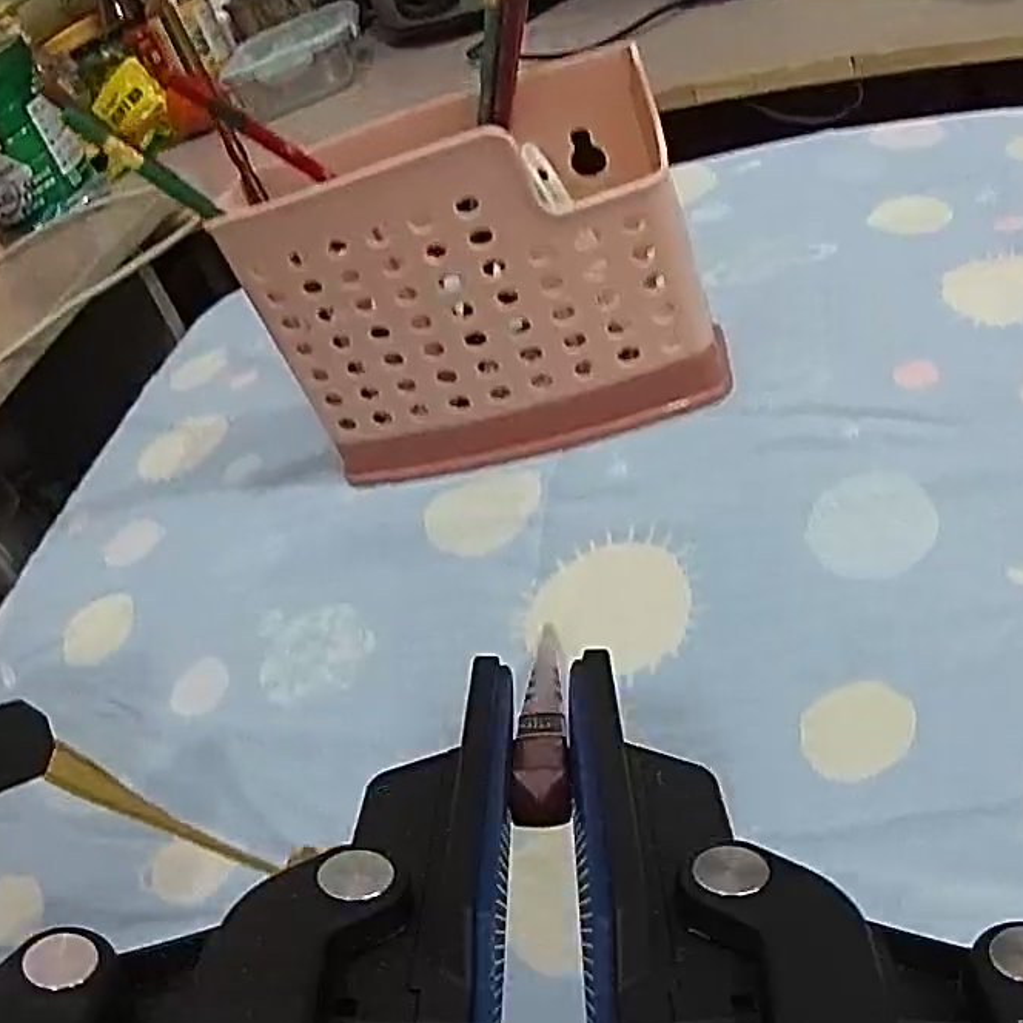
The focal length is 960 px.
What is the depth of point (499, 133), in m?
0.333
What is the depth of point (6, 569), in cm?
69.1
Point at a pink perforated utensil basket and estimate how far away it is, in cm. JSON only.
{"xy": [456, 325], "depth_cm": 38.7}
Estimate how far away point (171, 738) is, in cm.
35.7
